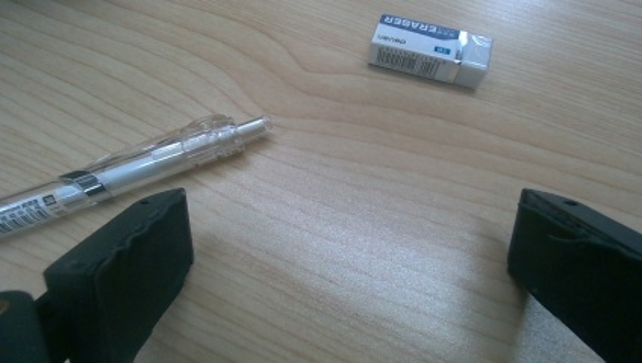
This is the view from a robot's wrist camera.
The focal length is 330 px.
Operator: What width must the gripper clear to close on the white eraser? I need it in centimetres. Round it.
Robot: 2 centimeters.
Operator: What's the biggest dimension of the white eraser?
(A) 11 centimeters
(B) 3 centimeters
(C) 4 centimeters
(D) 7 centimeters
Robot: (C) 4 centimeters
